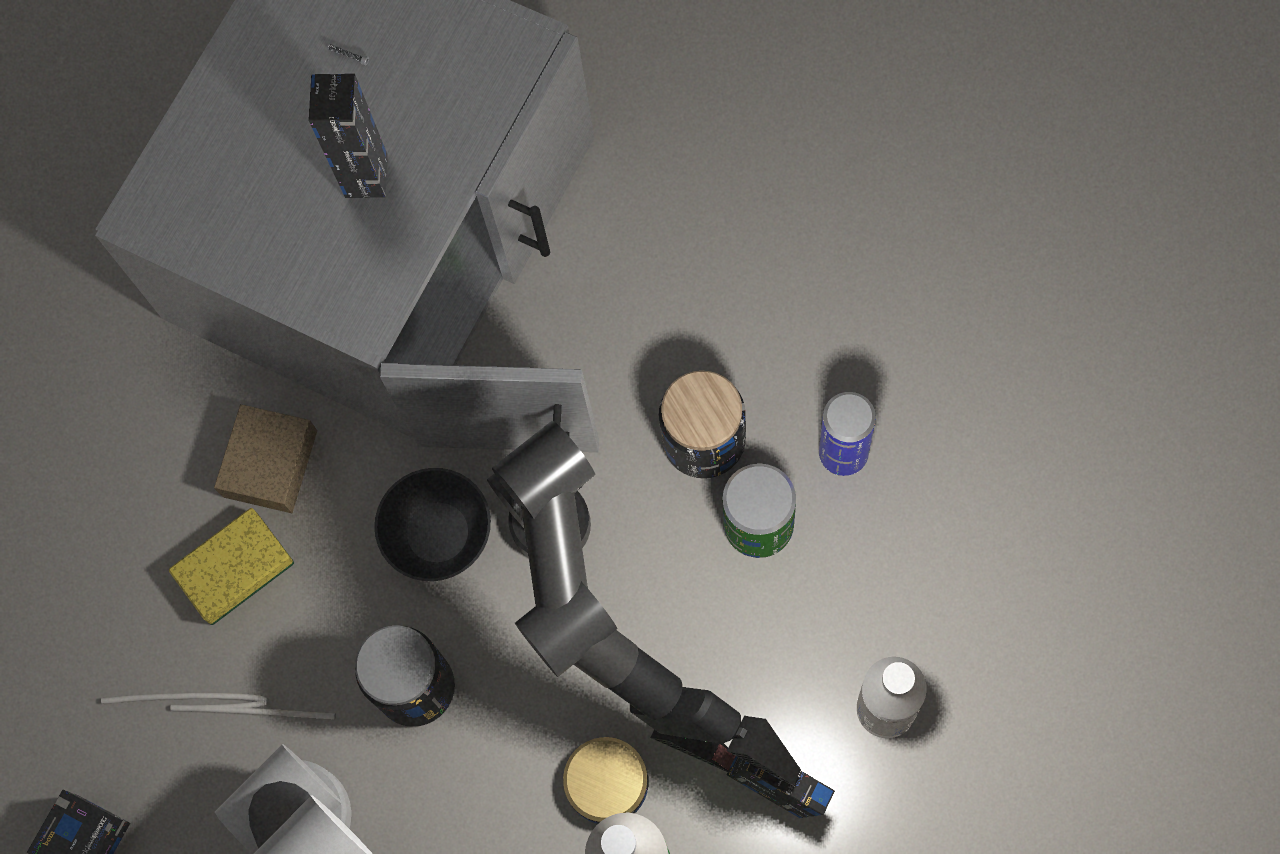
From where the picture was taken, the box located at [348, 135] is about 1.9 m away.
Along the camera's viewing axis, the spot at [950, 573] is 2.1 m out.
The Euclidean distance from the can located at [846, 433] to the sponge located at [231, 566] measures 0.7 m.
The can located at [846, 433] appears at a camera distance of 2.0 m.
